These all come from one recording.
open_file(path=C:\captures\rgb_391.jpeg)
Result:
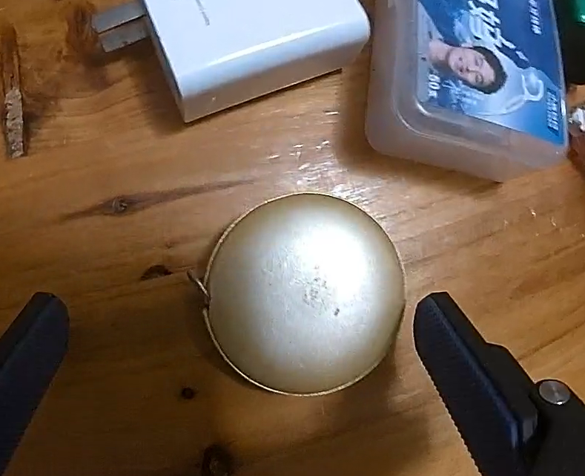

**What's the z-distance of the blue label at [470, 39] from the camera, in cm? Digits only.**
10.7

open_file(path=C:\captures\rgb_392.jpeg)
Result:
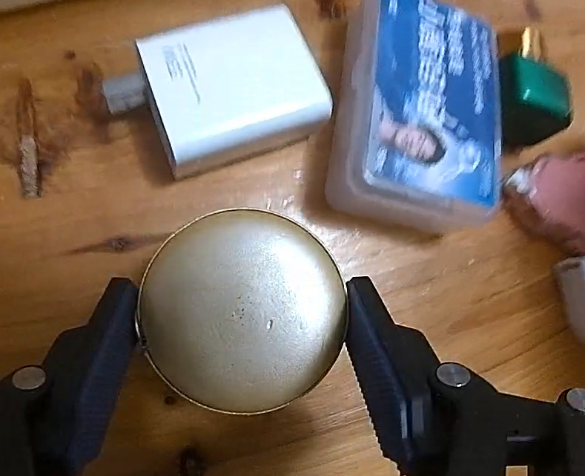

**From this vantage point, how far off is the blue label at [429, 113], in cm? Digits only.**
14.2

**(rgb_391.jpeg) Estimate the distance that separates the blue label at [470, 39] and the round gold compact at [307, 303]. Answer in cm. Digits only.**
8.1

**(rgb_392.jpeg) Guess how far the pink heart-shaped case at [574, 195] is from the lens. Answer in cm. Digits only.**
17.6

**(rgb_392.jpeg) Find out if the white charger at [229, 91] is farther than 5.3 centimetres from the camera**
yes

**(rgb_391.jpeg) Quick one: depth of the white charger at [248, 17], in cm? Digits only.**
10.3

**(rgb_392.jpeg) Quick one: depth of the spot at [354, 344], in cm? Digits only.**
10.9

